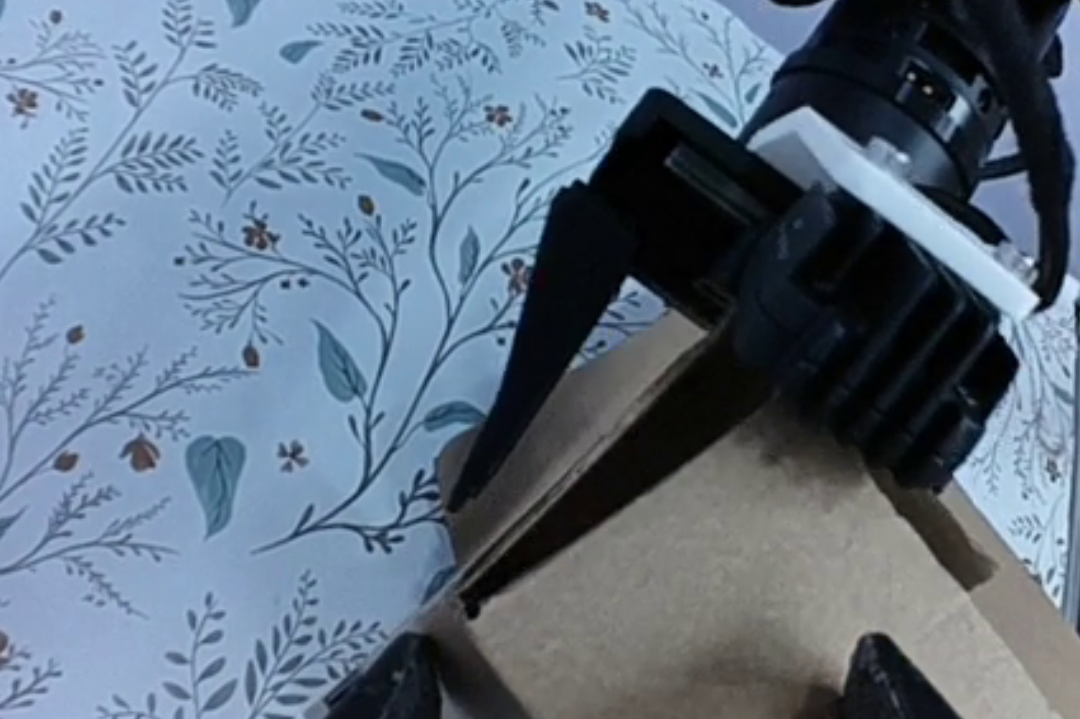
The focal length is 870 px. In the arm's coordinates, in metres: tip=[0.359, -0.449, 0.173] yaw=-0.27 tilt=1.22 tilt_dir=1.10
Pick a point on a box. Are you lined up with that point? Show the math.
Box: pixel (651, 682)
Spot straight below the gripper: (643, 683)
Offset right in the picture ≈ -0.004 m
Offset up in the picture ≈ -0.002 m
Picture right, in the arm's axes = (cos(yaw), sin(yaw)) = (cos(-0.27), sin(-0.27)) = (0.964, -0.267)
Picture up, in the arm's axes = (-sin(yaw), cos(yaw)) = (0.267, 0.964)
Move = offset right · picture right + offset up · picture up = -0.004 · (0.964, -0.267) + (-0.002) · (0.267, 0.964) = (-0.004, -0.001) m
Target = tip + move = (0.359, -0.449) + (-0.004, -0.001) = (0.355, -0.450) m
Length of the move = √((-0.004)² + (-0.001)²) = 0.004 m
Lined up (within 0.02 m)? 0.004 < 0.02, so yes
